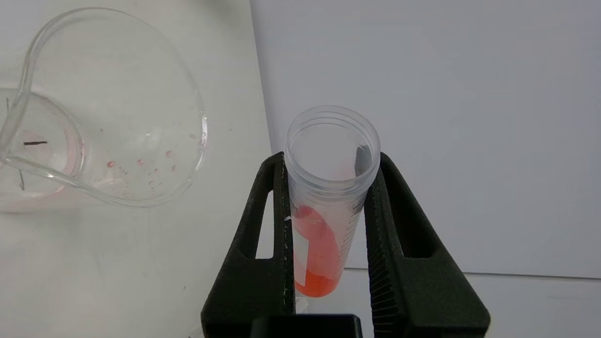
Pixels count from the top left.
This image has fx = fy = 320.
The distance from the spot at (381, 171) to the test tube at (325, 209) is 0.024 m.
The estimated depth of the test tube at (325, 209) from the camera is 0.112 m.
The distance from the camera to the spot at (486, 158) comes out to 0.318 m.
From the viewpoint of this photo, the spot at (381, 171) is 0.114 m away.
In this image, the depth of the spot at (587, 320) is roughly 0.297 m.
